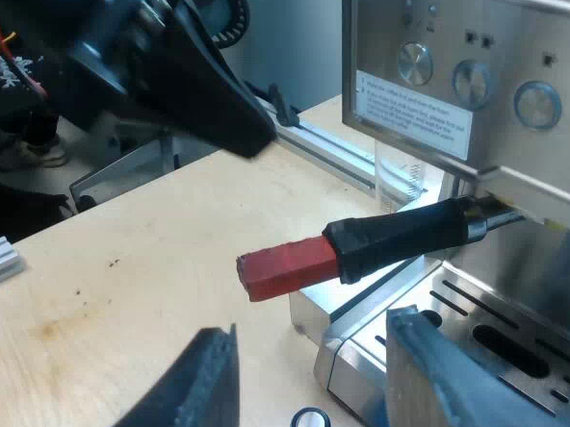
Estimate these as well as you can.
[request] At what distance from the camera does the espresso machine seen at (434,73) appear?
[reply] Around 0.266 metres
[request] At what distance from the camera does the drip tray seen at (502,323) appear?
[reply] Around 0.426 metres
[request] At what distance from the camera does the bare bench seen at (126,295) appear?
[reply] Around 0.557 metres
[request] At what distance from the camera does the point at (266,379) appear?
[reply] Around 0.469 metres
